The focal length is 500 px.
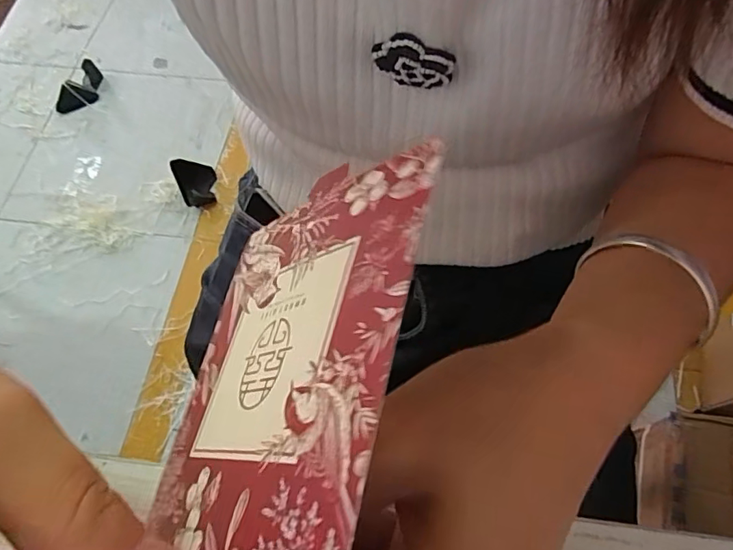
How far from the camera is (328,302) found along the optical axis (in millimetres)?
124

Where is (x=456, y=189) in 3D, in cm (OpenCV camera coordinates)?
(5.2, -4.9, 28.4)

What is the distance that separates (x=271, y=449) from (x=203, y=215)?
1.058m

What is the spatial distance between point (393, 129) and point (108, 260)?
1.018 metres

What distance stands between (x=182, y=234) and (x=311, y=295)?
3.432ft

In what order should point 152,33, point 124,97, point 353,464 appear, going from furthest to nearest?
point 152,33, point 124,97, point 353,464

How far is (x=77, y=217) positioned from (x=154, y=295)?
27.2cm

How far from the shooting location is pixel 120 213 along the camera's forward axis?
3.698ft

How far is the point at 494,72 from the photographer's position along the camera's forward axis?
0.663 ft

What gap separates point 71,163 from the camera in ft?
4.115

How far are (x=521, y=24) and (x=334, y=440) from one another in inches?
6.45

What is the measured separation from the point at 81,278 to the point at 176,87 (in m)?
0.539

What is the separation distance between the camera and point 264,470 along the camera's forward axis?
0.363 feet

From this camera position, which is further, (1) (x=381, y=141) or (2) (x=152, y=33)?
(2) (x=152, y=33)

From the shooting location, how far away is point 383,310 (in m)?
0.104

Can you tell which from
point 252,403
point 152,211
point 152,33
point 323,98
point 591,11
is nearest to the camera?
point 252,403

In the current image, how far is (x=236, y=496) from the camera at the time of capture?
0.115 m

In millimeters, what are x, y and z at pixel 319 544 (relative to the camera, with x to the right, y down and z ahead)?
(-8, 46, 87)

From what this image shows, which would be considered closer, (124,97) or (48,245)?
(48,245)

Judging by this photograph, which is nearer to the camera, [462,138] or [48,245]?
[462,138]

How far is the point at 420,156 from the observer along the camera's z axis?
4.97 inches

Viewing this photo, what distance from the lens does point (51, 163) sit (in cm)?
121.7

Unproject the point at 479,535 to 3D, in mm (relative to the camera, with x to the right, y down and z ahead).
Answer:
(23, 53, 101)
